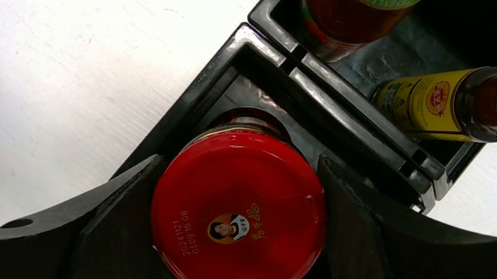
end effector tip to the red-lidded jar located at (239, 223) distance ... 0.038 m.
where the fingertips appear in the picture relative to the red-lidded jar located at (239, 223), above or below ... Above.
